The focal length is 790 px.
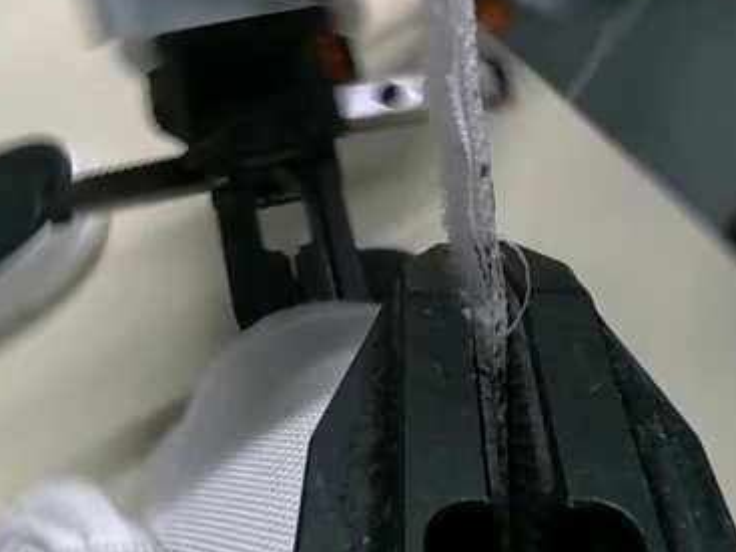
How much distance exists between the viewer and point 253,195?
0.20 m

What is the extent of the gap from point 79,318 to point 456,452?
0.797ft

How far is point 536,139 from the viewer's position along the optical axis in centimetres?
25.8

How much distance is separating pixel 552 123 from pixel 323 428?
212 millimetres

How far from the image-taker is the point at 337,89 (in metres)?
0.18

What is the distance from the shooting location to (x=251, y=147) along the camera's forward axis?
0.17m

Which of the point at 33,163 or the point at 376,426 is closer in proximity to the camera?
the point at 376,426

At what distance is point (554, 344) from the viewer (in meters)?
0.07

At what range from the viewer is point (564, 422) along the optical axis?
66 mm

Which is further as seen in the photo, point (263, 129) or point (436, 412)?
point (263, 129)

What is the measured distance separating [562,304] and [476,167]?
0.02 meters

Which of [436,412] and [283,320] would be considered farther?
[283,320]

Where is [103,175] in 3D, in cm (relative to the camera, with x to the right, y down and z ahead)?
(-6.7, -2.6, 20.1)

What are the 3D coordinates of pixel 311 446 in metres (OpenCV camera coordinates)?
(-0.005, 0.014, 0.068)

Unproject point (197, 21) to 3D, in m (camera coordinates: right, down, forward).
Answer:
(-0.030, -0.045, 0.136)

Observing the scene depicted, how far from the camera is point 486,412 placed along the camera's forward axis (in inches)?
2.70

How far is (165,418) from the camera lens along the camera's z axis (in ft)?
0.79

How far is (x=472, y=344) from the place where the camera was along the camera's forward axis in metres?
0.07

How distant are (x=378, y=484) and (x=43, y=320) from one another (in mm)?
251

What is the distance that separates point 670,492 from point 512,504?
0.01 meters

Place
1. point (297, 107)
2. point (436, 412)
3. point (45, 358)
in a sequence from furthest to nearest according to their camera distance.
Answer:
point (45, 358)
point (297, 107)
point (436, 412)

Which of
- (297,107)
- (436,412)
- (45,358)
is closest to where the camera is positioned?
(436,412)
